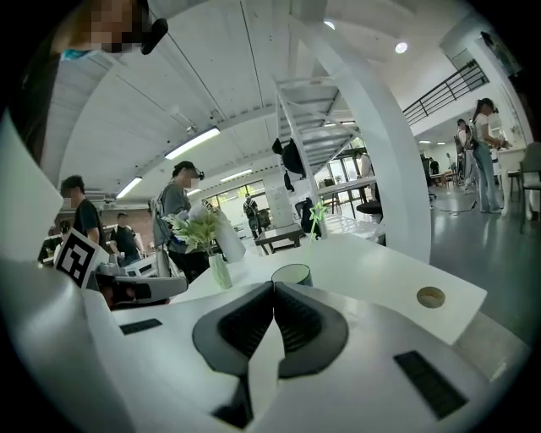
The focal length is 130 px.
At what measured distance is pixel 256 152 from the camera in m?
4.085

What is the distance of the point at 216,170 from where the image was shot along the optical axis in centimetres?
422.2

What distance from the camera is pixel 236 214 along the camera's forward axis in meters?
4.493

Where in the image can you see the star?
(317,210)

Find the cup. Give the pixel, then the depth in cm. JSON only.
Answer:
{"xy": [292, 273], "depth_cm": 25.0}

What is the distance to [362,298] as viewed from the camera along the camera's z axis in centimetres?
20.9

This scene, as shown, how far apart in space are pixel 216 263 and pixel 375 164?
102.1 centimetres

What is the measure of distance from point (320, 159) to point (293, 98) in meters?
0.851

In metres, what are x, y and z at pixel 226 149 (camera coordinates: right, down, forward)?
(-1.325, -1.908, 3.265)

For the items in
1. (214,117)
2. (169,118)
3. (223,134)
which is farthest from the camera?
(223,134)

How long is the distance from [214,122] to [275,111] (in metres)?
1.220

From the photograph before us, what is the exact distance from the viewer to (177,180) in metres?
1.173

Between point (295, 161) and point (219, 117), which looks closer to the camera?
point (295, 161)

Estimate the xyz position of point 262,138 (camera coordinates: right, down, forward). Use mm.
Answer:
(-297, -2226, 3299)

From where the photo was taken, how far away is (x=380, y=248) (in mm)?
367

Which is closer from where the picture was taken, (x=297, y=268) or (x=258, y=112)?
(x=297, y=268)

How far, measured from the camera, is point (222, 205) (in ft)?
14.782

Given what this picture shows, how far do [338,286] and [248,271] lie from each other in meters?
0.370

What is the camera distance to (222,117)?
204.6 cm
